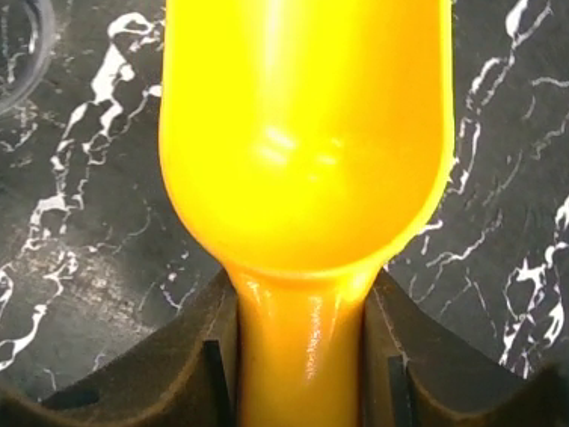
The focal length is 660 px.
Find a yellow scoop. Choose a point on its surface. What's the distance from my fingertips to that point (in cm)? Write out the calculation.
Where the fingertips would meet: at (303, 276), depth: about 14.9 cm
Yellow scoop: at (308, 79), depth: about 14.9 cm
Ahead = object depth - fingertip depth = 14.9 - 14.9 = 0.0 cm
Right of the fingertips: about 0.1 cm
Down from the fingertips: about -4.5 cm
Total distance = sqrt(ahead^2 + right^2 + down^2) = sqrt(0.0^2 + 0.1^2 + (-4.5)^2) = 4.5 cm
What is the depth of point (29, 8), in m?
0.33
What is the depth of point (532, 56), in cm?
40.1
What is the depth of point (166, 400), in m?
0.07
